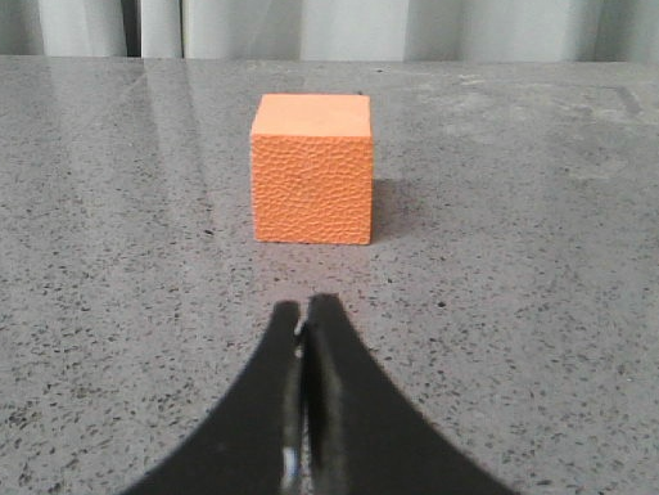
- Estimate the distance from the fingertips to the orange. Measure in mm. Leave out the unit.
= 193
